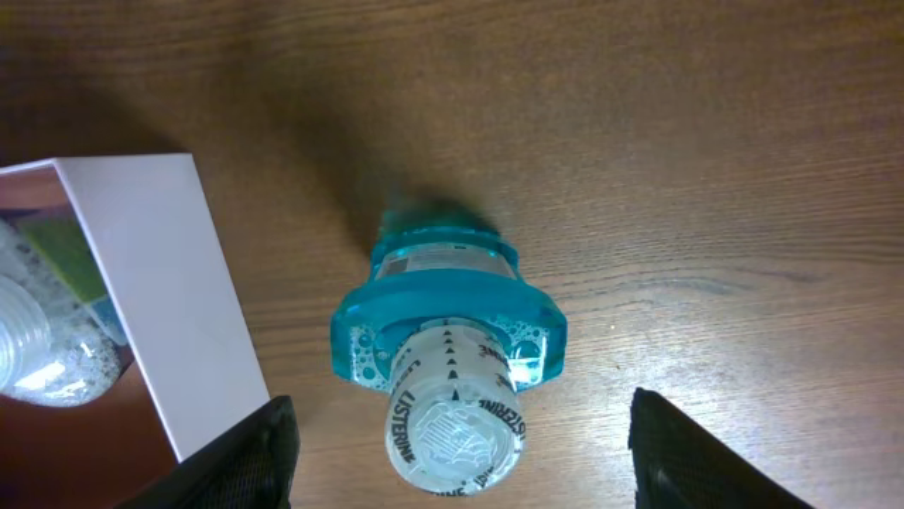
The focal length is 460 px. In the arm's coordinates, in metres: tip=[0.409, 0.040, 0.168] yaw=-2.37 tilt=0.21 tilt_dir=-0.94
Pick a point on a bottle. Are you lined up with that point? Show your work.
Bottle: at (447, 331)
Where the gripper would land: (446, 415)
Offset right in the picture ≈ 0.001 m
Offset up in the picture ≈ 0.009 m
Picture right, in the arm's axes = (cos(yaw), sin(yaw)) = (cos(-2.37), sin(-2.37)) = (-0.717, -0.697)
Picture up, in the arm's axes = (-sin(yaw), cos(yaw)) = (0.697, -0.717)
Move = offset right * picture right + offset up * picture up = 0.001 * (-0.717, -0.697) + 0.009 * (0.697, -0.717) = (0.006, -0.007) m
New position = tip + move = (0.409, 0.040) + (0.006, -0.007) = (0.415, 0.033) m
Distance to move = sqrt(0.006^2 + (-0.007)^2) = 0.009 m
Lined up (within 0.02 m)? 0.009 < 0.02, so yes
